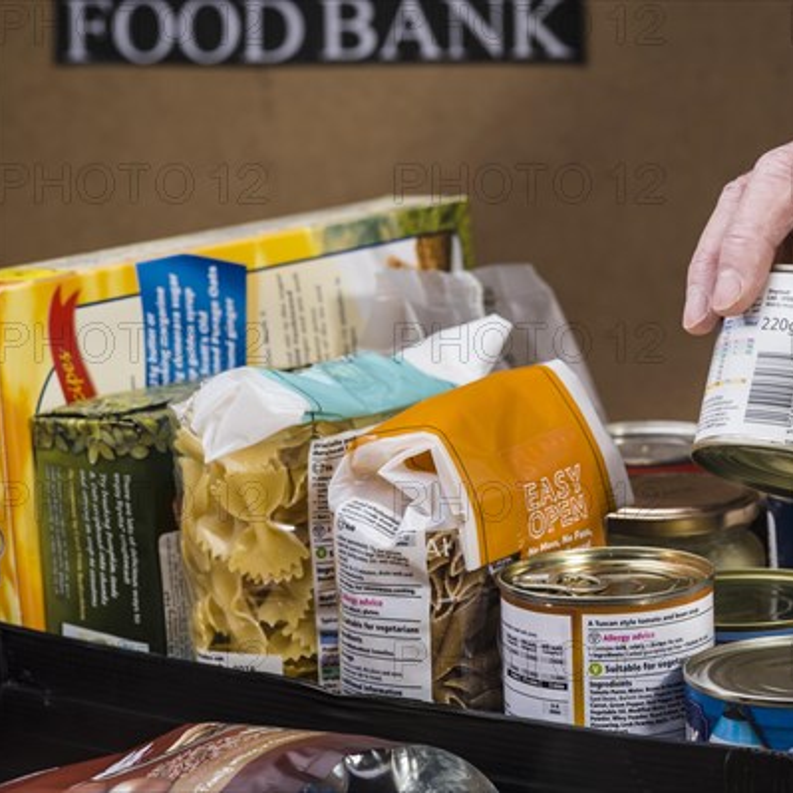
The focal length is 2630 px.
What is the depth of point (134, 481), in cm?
103.5
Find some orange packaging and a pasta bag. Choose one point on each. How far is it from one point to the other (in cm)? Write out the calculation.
Orange packaging: pixel (460, 525), depth: about 94.7 cm
Pasta bag: pixel (275, 487), depth: about 99.5 cm
Gap in the image plane: about 7.3 cm
Depth gap = 99.5 - 94.7 = 4.8 cm
Total distance = sqrt(gap in the image plane^2 + depth gap^2) = sqrt(7.3^2 + 4.8^2) = 8.7 cm
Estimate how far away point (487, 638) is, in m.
0.97
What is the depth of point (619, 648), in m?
0.90
